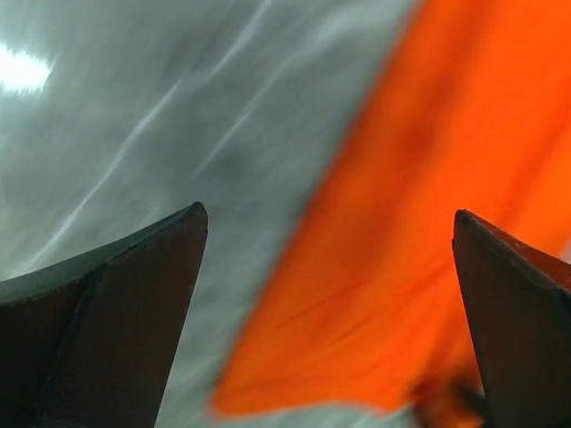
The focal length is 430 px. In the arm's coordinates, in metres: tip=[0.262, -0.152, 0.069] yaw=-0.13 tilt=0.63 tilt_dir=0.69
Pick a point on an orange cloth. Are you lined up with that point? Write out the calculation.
Orange cloth: pixel (550, 32)
Going straight down, the gripper lands at: (276, 158)
Offset right in the image ≈ 0.139 m
Offset up in the image ≈ 0.051 m
Image right, in the arm's axes = (cos(yaw), sin(yaw)) = (cos(-0.13), sin(-0.13)) = (0.992, -0.130)
Image up, in the arm's axes = (-sin(yaw), cos(yaw)) = (0.130, 0.992)
Move = offset right * image right + offset up * image up = 0.139 * (0.992, -0.130) + 0.051 * (0.130, 0.992) = (0.145, 0.033) m
Goal = tip + move = (0.262, -0.152) + (0.145, 0.033) = (0.407, -0.119) m
Distance to move = sqrt(0.145^2 + 0.033^2) = 0.149 m
Lined up (within 0.02 m)? 0.149 >= 0.02, so no
